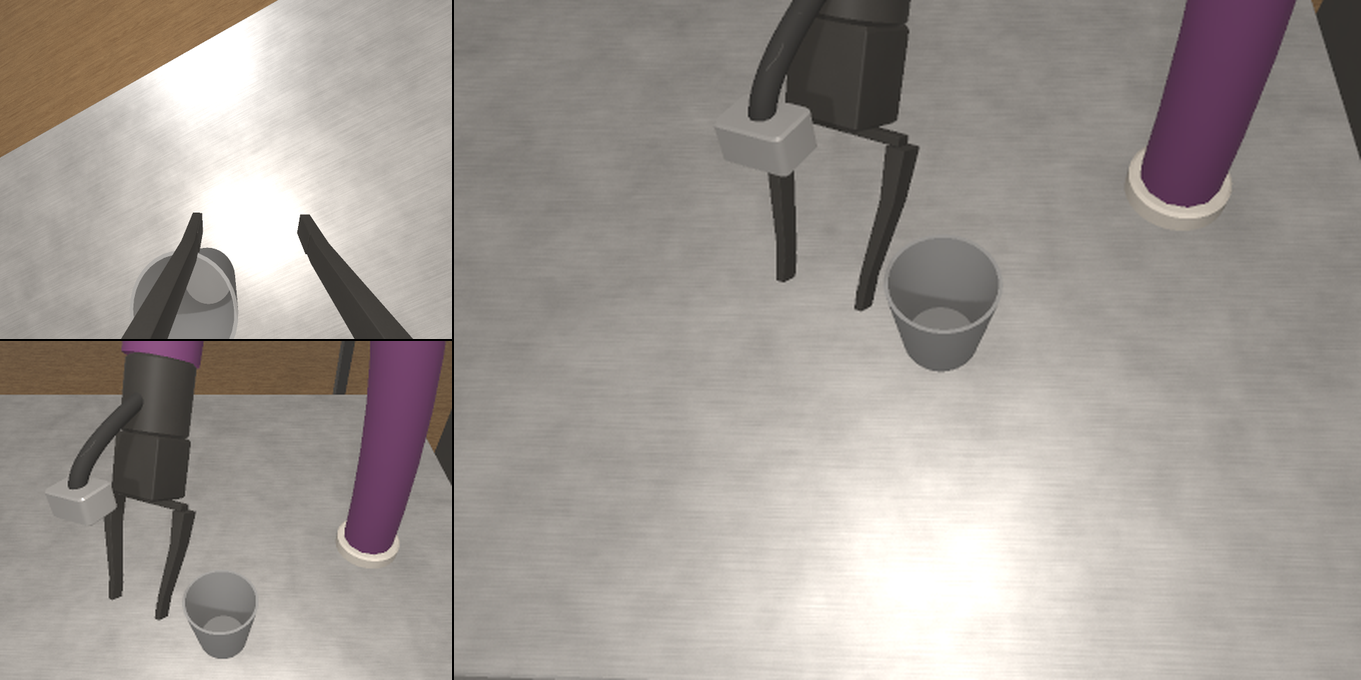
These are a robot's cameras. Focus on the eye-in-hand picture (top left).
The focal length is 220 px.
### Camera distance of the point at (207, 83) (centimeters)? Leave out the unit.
28.5

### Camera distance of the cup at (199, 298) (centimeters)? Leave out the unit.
24.4

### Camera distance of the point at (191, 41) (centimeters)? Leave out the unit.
112.2

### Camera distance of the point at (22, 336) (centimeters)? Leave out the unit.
27.7

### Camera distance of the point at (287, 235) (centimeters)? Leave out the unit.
24.2

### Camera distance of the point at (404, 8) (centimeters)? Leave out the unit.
25.6

